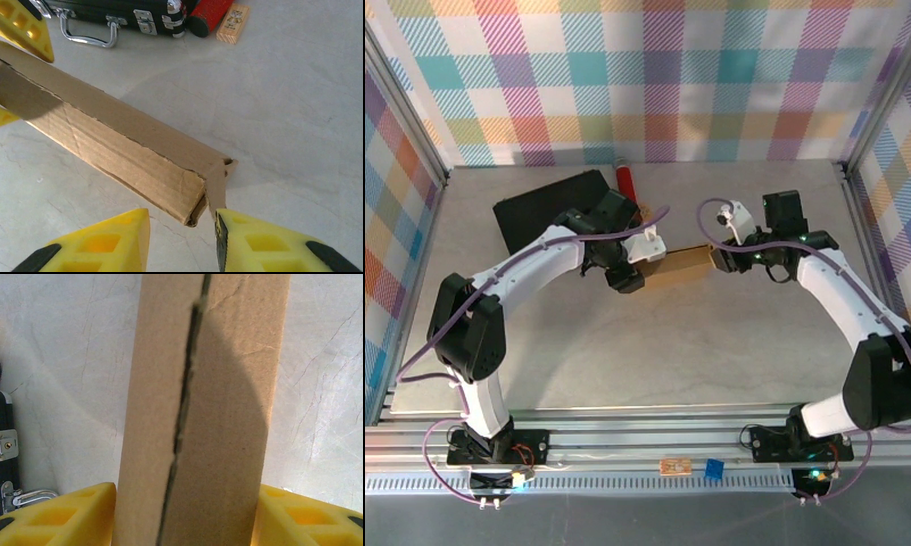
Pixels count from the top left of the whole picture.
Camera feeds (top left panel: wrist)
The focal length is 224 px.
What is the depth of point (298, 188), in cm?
24.5
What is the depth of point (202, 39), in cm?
33.3
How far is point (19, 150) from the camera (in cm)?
31.3
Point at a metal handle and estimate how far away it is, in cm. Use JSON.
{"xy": [85, 39], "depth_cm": 35.4}
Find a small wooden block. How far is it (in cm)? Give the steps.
Location: (233, 22)
Edge pixels: (223, 18), (242, 27)
Size in the image = √((242 - 223)² + (27 - 18)²) = 21 px
True size ≈ 3.1 cm
Distance from the camera = focal length × true size / size in the image = 224 × 3.1 / 21 = 33.1 cm
